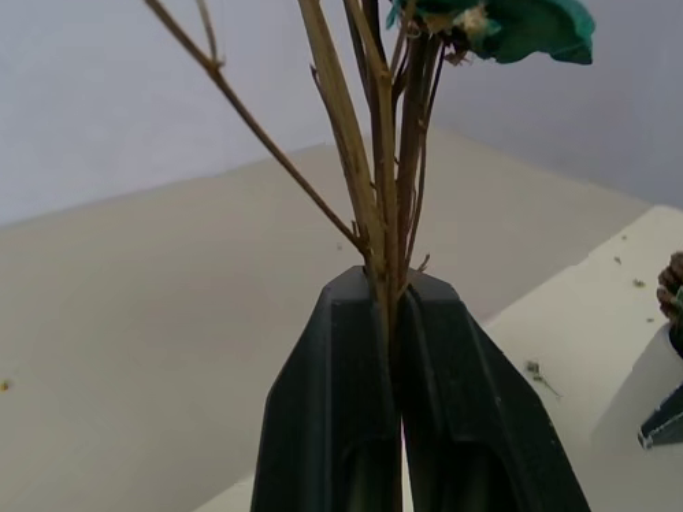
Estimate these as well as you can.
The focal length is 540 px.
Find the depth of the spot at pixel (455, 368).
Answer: 0.070 m.
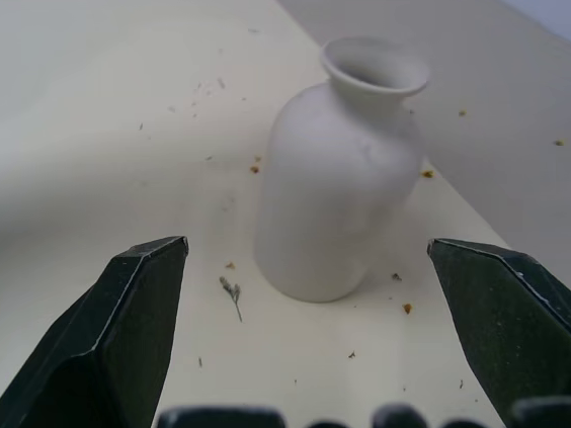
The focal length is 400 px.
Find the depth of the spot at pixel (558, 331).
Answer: 0.064 m.
